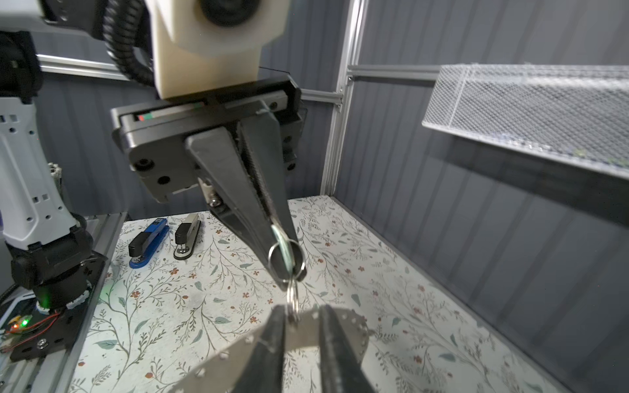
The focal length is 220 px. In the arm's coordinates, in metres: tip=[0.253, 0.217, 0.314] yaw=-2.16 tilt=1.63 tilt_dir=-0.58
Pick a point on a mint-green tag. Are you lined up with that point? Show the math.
Mint-green tag: at (282, 245)
Where the gripper would land if it went straight down: (300, 318)
Error right in the image ≈ -0.012 m
Error up in the image ≈ 0.018 m
Image right, in the arm's axes = (cos(yaw), sin(yaw)) = (cos(-2.16), sin(-2.16)) = (-0.556, -0.831)
Image up, in the arm's axes = (-sin(yaw), cos(yaw)) = (0.831, -0.556)
Move = error right × image right + error up × image up = -0.012 × (-0.556, -0.831) + 0.018 × (0.831, -0.556) = (0.022, 0.000) m
Goal = tip + move = (0.253, 0.217) + (0.022, 0.000) = (0.275, 0.217) m
Length of the move = √(0.022² + 0.000²) = 0.022 m
Lined up (within 0.02 m)? 0.022 ≥ 0.02, so no
